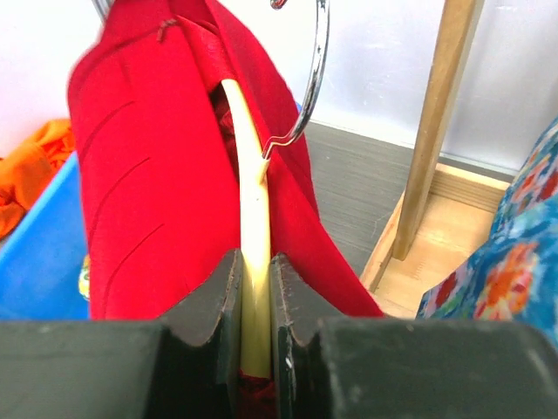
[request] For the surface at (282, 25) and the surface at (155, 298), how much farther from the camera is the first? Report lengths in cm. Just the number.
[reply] 43.5
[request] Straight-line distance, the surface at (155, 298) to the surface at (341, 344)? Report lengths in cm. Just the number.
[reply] 14.3
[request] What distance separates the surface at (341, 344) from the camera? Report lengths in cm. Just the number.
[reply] 3.5
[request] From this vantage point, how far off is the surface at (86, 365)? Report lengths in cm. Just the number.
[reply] 3.1
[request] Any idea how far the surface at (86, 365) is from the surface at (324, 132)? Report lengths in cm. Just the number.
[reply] 65.9
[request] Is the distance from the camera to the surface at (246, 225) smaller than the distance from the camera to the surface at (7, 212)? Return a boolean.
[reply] true
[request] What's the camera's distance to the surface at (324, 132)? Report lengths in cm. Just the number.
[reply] 66.6
